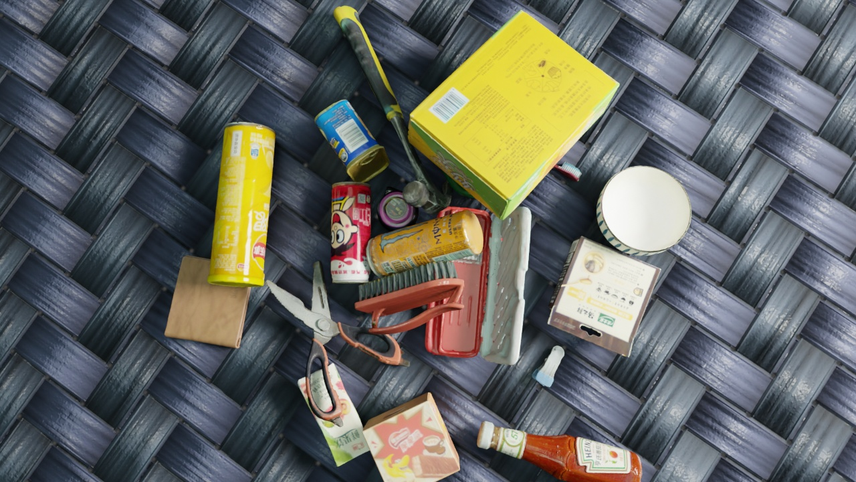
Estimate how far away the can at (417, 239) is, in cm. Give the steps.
Opposite edges: (366, 256), (482, 229)
True size: about 15.4 cm
Apparent size = sqrt((482 - 366)^2 + (256 - 229)^2) = 119 px
Focal length: about 610 px
Depth = focal length * true size / apparent size = 610 * 15.4 / 119 = 78.9 cm
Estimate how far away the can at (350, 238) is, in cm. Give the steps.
Opposite edges: (351, 181), (350, 283)
True size: about 13.7 cm
Apparent size = sqrt((351 - 350)^2 + (283 - 181)^2) = 102 px
Depth = focal length * true size / apparent size = 610 * 13.7 / 102 = 81.9 cm
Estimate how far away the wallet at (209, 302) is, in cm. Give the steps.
Opposite edges: (208, 259), (191, 341)
True size: about 11.4 cm
Apparent size = sqrt((208 - 191)^2 + (341 - 259)^2) = 84 px
Depth = focal length * true size / apparent size = 610 * 11.4 / 84 = 82.8 cm
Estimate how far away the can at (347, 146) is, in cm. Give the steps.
Opposite edges: (328, 105), (375, 176)
True size: about 11.2 cm
Apparent size = sqrt((375 - 328)^2 + (176 - 105)^2) = 85 px
Depth = focal length * true size / apparent size = 610 * 11.2 / 85 = 80.4 cm
